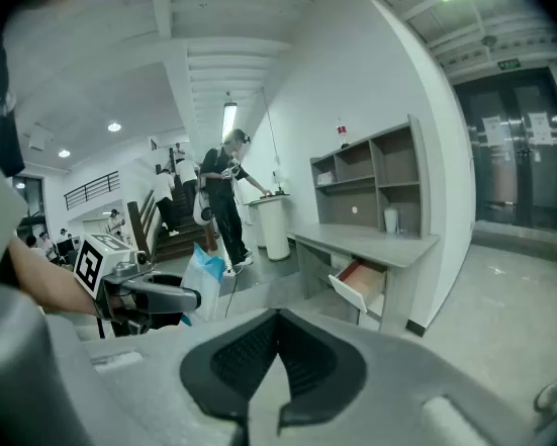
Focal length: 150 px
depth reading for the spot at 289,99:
5.2 feet
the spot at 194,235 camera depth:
10.2 feet
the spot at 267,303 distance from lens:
4.6 feet
